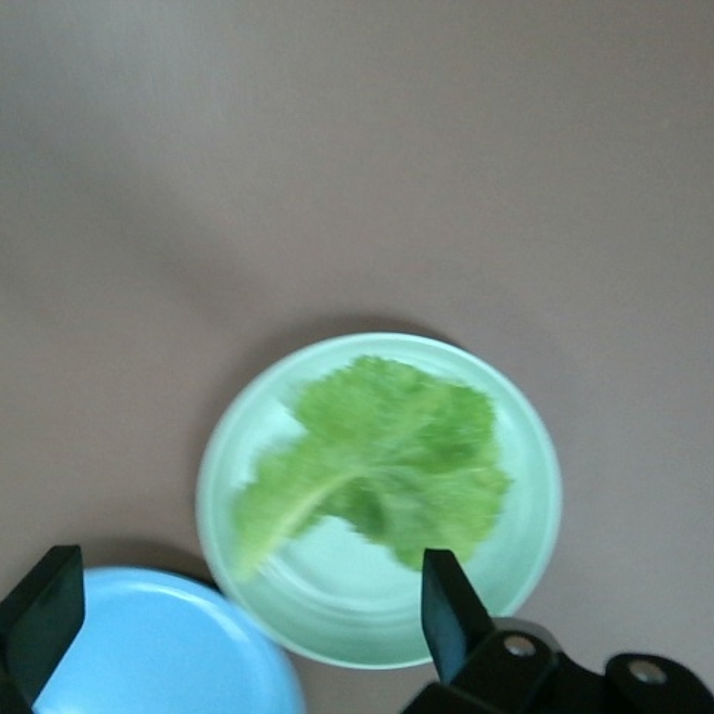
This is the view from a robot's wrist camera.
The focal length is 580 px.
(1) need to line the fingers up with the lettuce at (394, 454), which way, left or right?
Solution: Right.
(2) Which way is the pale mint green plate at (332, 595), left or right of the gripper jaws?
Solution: Right.
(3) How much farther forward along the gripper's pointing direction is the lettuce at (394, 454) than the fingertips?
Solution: 0.163 metres.
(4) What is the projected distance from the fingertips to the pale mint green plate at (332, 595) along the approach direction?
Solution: 0.179 metres.
